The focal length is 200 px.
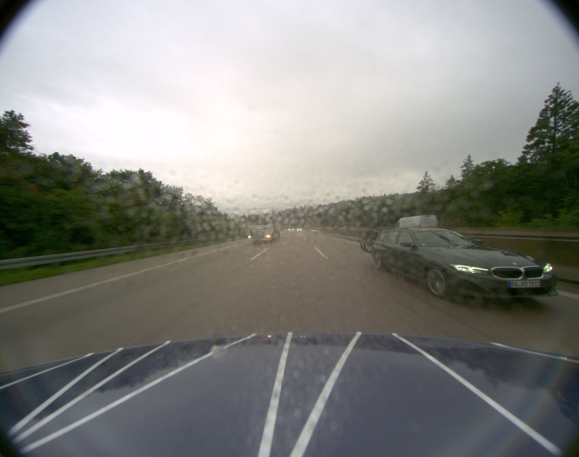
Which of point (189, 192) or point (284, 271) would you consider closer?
point (284, 271)

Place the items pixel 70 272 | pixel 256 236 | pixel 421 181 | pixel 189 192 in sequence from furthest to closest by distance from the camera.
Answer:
pixel 421 181, pixel 189 192, pixel 256 236, pixel 70 272

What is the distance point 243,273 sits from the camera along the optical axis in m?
7.63

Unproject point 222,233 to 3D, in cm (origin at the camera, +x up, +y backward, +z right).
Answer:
(-44, -3568, -1191)

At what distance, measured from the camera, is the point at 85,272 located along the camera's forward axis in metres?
8.79

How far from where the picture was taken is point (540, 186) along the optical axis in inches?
2026

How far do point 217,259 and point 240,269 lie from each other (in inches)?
149

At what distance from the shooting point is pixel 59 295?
5.66 meters

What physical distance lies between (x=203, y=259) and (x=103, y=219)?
8.58m

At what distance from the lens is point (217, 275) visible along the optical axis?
7563mm

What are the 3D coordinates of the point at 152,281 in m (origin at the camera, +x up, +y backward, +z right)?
(-1.72, -6.84, -4.65)

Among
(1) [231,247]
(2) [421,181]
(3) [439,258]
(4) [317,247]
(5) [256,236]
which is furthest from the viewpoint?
(2) [421,181]

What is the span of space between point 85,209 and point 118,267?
20.1 feet

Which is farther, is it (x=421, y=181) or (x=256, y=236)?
(x=421, y=181)

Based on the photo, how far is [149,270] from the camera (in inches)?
353

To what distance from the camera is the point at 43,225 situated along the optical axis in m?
10.8

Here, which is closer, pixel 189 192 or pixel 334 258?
pixel 334 258

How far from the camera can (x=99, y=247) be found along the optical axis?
14058 mm

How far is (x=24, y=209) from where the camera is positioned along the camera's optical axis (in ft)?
35.2

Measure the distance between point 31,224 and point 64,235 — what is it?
1.33 metres

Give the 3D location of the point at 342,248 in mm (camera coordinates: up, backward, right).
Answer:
(-1310, -14705, 3778)

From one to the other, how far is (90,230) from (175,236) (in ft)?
35.6

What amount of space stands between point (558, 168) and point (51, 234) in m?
77.3
